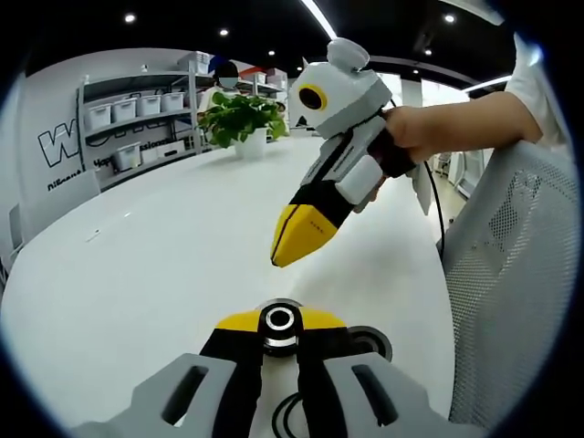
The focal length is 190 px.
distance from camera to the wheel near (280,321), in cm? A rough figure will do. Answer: 12
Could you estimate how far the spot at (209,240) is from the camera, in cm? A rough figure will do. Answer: 24
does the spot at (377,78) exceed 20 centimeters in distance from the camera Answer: no
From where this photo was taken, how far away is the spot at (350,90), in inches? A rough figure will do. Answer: 4
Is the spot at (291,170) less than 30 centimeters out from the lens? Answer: no
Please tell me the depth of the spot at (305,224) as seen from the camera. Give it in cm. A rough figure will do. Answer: 12
